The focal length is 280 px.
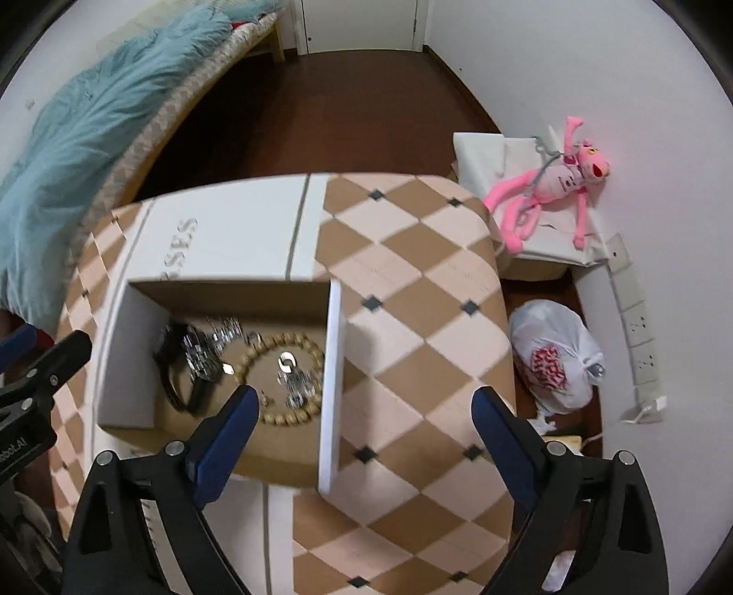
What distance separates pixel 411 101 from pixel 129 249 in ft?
4.491

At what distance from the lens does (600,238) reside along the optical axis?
499 mm

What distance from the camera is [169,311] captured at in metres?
0.221

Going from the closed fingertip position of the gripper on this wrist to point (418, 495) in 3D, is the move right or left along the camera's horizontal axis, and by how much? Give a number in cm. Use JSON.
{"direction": "right", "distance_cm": 4.0}

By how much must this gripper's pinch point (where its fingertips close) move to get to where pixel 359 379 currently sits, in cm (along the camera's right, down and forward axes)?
(-0.5, 1.6, 8.2)

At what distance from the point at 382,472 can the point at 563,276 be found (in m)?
0.795

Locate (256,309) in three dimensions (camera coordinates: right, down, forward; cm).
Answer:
(-8.3, -0.1, 20.7)

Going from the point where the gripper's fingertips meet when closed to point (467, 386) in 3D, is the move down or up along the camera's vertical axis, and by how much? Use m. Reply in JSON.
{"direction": "down", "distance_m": 0.024}

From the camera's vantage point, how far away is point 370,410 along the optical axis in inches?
7.99

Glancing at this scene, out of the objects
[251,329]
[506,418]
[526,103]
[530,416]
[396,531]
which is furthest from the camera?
[526,103]

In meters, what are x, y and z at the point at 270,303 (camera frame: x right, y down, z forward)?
(-0.067, -0.005, 0.196)

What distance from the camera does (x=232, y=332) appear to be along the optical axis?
221mm

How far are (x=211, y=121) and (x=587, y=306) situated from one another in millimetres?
1796

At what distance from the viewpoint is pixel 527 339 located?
56.4 cm

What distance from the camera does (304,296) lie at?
0.183 m

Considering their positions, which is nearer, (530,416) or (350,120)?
(530,416)

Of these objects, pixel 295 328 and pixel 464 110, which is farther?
pixel 464 110

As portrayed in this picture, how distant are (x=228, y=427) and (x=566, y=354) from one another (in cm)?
62.3

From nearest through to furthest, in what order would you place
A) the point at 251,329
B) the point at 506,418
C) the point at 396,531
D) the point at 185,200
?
the point at 506,418, the point at 396,531, the point at 251,329, the point at 185,200

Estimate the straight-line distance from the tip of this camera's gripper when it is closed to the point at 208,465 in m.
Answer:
0.080

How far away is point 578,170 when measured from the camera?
1.515 feet

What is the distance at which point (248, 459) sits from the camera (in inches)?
6.66

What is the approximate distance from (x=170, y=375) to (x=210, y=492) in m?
0.194

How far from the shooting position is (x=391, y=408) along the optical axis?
20.3 centimetres

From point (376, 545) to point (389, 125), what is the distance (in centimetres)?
128.6

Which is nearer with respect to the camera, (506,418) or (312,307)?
(506,418)

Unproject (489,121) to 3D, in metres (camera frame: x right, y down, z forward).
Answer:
(0.551, -0.830, 0.947)
